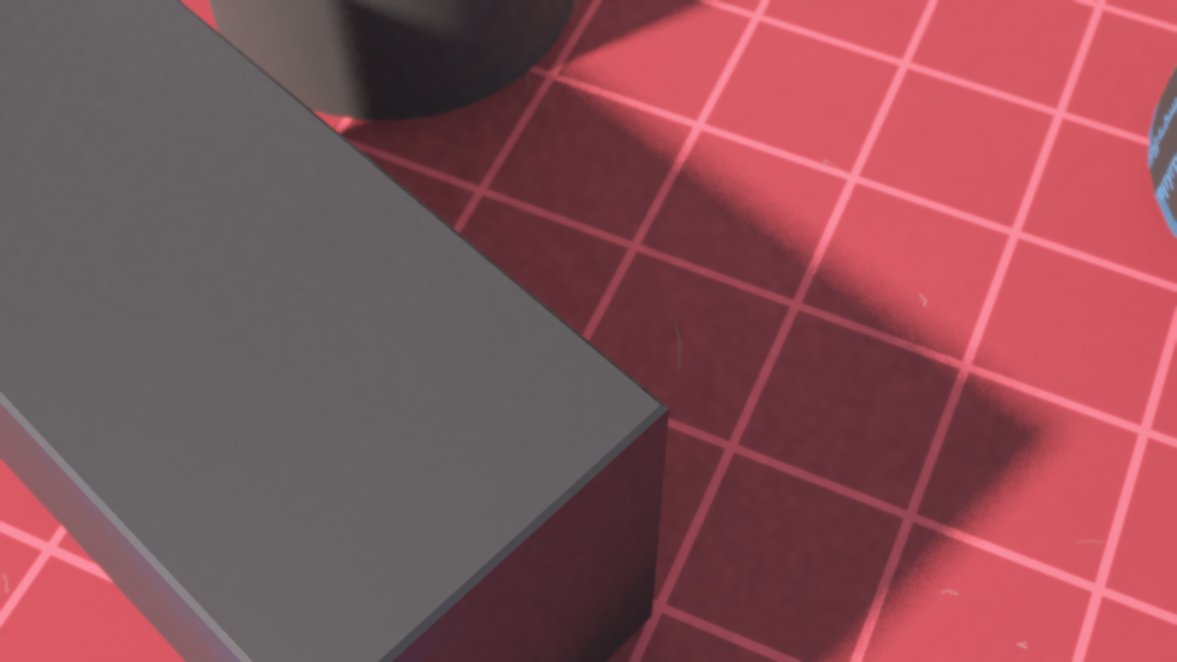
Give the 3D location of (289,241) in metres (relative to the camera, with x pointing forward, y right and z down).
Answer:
(0.197, -0.039, -0.012)

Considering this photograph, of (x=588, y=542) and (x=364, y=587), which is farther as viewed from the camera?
(x=588, y=542)

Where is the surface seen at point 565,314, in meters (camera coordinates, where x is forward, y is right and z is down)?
(0.273, -0.004, -0.003)

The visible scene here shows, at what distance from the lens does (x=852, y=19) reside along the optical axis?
1.019 feet

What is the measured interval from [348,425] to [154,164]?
0.05 meters

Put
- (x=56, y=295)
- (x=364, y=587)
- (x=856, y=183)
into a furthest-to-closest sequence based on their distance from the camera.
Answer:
(x=856, y=183)
(x=56, y=295)
(x=364, y=587)

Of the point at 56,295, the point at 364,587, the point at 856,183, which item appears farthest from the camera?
the point at 856,183

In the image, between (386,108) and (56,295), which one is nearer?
(56,295)

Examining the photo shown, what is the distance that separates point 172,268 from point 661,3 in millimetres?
149

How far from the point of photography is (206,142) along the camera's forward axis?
0.21m

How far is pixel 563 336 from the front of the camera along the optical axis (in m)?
0.19

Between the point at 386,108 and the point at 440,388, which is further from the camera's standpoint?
the point at 386,108

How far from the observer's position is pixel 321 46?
281 mm

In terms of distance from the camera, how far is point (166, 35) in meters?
0.22

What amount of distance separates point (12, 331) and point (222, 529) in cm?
4.0

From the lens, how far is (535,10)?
11.50 inches

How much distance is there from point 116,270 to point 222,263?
0.044 feet

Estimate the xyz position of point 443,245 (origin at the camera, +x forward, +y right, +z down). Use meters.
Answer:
(0.197, -0.019, -0.011)

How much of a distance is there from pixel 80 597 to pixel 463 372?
0.10 m

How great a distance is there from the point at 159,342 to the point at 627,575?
0.07 meters

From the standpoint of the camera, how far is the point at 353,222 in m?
0.20

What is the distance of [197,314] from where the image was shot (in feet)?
0.63

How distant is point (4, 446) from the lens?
230 mm
